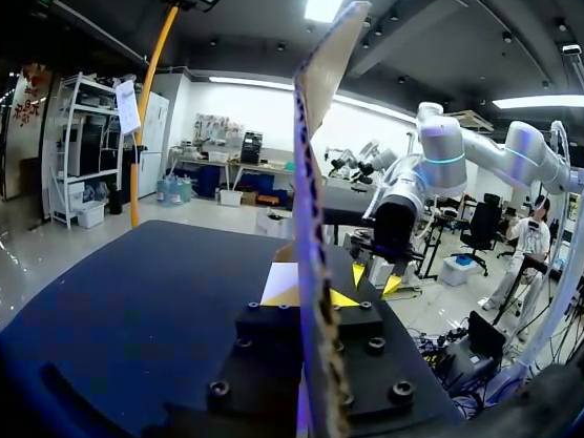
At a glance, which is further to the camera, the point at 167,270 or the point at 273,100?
the point at 273,100

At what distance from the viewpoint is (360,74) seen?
3.644 metres

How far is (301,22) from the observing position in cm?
254.0

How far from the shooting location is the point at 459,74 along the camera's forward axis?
2.505 m

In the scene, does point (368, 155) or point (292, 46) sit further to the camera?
point (292, 46)

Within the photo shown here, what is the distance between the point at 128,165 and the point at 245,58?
3.086m

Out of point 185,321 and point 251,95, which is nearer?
point 185,321

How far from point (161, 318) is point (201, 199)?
4.092 metres

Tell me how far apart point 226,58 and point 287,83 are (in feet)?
4.795

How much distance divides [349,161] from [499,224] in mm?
2551

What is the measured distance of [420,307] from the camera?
1.572 m

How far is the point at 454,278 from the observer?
188.2 cm

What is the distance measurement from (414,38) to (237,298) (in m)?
3.885

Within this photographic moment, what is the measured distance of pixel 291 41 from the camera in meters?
3.252

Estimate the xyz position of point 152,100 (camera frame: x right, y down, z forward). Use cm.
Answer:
(-258.1, -205.9, 300.3)

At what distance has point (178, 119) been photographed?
155.29 inches

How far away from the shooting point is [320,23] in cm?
248.6

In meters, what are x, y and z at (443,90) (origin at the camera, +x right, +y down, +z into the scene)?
(3.309, -2.798, 3.422)

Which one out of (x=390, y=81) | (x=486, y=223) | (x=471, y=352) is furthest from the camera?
(x=390, y=81)

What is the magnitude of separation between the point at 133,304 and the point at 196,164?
4.433 meters

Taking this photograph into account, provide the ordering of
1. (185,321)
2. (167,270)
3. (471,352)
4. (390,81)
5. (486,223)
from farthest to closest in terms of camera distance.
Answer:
(390,81)
(486,223)
(471,352)
(167,270)
(185,321)

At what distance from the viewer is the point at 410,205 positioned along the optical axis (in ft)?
1.061

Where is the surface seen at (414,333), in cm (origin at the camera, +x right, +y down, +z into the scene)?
(84.8, 84.4, 125.9)
